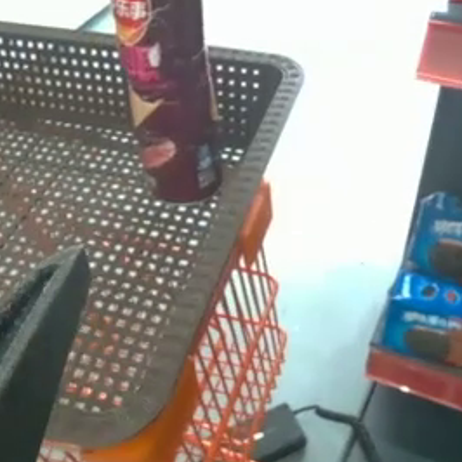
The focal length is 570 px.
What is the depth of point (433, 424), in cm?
99.3
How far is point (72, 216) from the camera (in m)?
0.44
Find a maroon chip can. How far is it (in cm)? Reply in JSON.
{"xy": [157, 9], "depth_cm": 32.6}
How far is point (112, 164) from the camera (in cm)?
48.1
